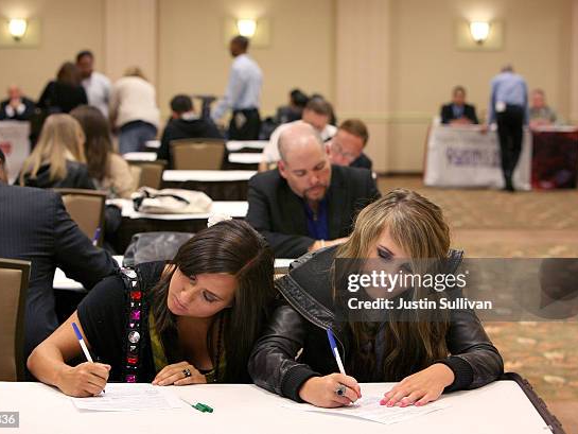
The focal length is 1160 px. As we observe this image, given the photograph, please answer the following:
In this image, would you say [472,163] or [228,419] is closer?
[228,419]

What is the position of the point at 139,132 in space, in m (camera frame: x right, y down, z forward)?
(-1.63, -0.92, 12.60)

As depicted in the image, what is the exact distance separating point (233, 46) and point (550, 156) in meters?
5.50

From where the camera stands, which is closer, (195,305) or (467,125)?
(195,305)

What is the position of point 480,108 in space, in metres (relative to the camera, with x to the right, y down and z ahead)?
(3.00, -1.69, 18.16)

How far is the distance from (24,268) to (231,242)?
0.91 m

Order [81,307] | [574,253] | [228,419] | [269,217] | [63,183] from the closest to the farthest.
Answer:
[228,419], [81,307], [269,217], [63,183], [574,253]

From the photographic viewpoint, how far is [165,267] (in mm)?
3085

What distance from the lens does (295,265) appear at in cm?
302

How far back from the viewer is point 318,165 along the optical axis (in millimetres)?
5033

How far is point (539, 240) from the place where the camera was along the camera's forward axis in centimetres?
1043

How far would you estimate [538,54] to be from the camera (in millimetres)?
18261

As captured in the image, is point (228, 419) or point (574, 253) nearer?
point (228, 419)

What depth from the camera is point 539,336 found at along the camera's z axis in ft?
21.9

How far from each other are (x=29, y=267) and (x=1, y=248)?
0.67 metres

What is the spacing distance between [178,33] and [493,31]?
4.90 meters

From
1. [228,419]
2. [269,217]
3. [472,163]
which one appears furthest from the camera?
[472,163]

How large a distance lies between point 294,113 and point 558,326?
572cm

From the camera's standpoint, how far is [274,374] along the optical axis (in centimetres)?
279

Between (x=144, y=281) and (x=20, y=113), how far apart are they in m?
13.3

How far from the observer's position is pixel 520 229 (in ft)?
37.5

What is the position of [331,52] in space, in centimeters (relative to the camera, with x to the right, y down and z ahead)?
(66, -255, 1798)

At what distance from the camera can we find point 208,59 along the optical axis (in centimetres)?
1794
